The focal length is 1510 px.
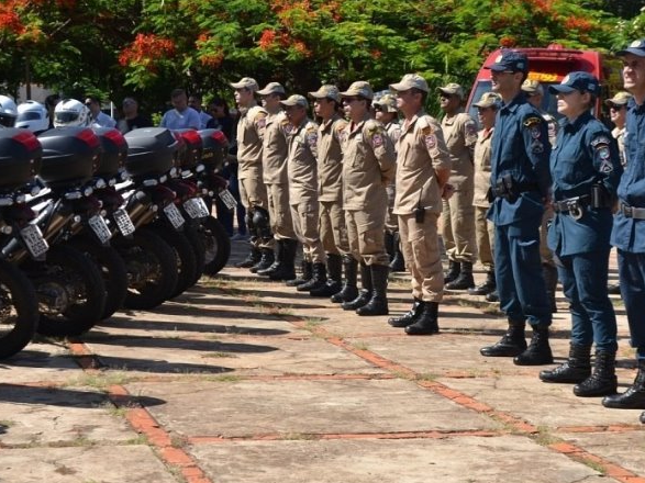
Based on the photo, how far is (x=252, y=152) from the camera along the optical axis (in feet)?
47.7

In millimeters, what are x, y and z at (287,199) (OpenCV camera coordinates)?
(-321, -386, 13823)

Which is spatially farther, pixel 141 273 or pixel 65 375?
pixel 141 273

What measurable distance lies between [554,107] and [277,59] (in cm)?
320

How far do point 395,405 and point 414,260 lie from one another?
9.16ft

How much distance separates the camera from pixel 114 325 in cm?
1101

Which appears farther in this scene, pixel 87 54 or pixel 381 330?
pixel 87 54

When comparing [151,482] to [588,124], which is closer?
[151,482]

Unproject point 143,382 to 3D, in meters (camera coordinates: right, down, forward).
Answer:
(-1.02, 0.80, 8.61)

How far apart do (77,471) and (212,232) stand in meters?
7.71

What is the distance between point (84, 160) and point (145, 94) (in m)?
8.87

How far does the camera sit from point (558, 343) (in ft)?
34.2

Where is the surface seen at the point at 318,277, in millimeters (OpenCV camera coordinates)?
(-38, 310, 13141)

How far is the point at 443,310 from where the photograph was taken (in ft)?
40.2

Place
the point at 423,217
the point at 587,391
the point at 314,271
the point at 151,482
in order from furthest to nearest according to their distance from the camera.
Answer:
the point at 314,271, the point at 423,217, the point at 587,391, the point at 151,482

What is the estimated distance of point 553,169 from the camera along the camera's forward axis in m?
8.54

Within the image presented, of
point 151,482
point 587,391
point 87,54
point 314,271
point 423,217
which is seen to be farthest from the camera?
point 87,54

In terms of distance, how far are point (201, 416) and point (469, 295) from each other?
5954mm

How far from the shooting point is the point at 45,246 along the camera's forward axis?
9.38 metres

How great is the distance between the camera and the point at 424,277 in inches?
419

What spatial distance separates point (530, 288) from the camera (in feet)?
30.6

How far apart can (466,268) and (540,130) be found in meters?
4.74

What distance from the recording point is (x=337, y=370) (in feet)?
30.0
